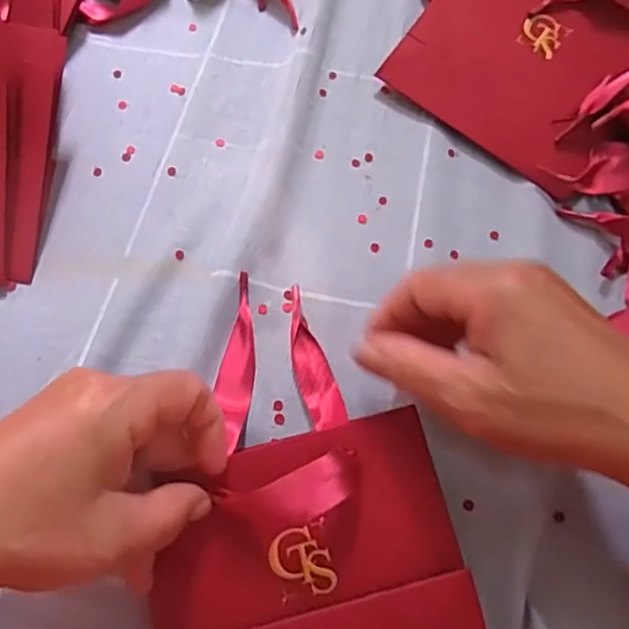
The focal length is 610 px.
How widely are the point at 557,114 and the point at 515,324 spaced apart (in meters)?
0.199

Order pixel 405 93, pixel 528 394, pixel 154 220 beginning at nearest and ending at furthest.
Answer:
pixel 528 394 < pixel 154 220 < pixel 405 93

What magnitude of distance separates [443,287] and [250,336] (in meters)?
0.114

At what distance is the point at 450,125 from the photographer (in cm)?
37.9

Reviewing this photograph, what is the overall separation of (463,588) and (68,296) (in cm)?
24.1

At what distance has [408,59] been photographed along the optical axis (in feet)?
1.247

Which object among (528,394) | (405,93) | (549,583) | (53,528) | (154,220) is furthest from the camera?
(405,93)

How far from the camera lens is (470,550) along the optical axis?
0.311m

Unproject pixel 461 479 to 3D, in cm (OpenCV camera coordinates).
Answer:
(7.2, 8.0, 32.1)

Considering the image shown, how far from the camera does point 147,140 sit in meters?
0.364

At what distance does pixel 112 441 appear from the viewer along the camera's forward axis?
8.62 inches

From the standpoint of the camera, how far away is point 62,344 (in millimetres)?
320

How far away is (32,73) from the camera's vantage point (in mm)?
305

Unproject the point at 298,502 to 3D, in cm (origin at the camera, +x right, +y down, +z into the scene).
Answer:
(-0.7, 7.6, 26.2)

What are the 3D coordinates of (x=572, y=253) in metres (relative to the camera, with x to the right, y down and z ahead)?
(0.148, -0.037, 0.362)

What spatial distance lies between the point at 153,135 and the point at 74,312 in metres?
0.120

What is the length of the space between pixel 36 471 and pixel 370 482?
0.144 metres

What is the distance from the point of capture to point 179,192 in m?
0.353

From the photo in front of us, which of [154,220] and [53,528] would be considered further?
[154,220]

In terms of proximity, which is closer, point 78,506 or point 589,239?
point 78,506

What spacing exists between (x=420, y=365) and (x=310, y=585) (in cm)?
10.8

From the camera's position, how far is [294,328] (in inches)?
12.97

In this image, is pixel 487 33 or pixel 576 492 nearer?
pixel 576 492
